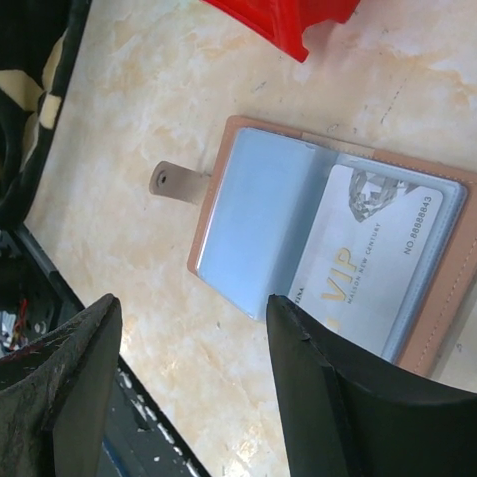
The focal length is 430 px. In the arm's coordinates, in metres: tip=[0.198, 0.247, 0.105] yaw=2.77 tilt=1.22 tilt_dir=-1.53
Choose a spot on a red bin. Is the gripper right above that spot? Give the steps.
Red bin: pixel (279, 19)
Spot straight below the gripper: (328, 306)
Offset right in the picture ≈ 0.006 m, ignoring height (the point only appears left of the landing spot because of the viewpoint)
Offset up in the picture ≈ 0.127 m
Picture right, in the arm's axes = (cos(yaw), sin(yaw)) = (cos(2.77), sin(2.77)) = (-0.932, 0.363)
Picture up, in the arm's axes = (-sin(yaw), cos(yaw)) = (-0.363, -0.932)
Move = offset right × picture right + offset up × picture up = 0.006 × (-0.932, 0.363) + 0.127 × (-0.363, -0.932) = (-0.052, -0.116) m
Goal = tip + move = (0.198, 0.247) + (-0.052, -0.116) = (0.146, 0.131) m
Distance to move = √((-0.052)² + (-0.116)²) = 0.127 m
Lined up (within 0.02 m)? 0.127 ≥ 0.02, so no
